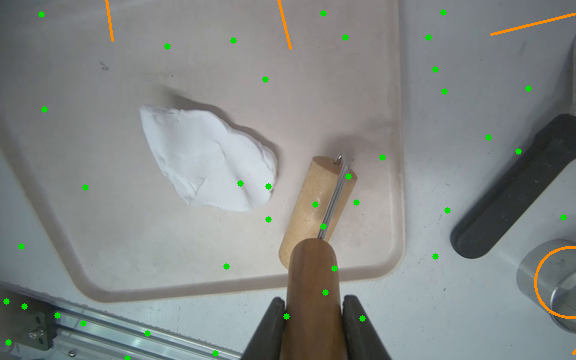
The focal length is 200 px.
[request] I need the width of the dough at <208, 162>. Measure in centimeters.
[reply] Something like 10.7 cm.
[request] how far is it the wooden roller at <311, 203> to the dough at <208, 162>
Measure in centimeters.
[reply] Best guess: 10.1 cm.
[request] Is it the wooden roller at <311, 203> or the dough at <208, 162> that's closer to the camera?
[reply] It's the wooden roller.
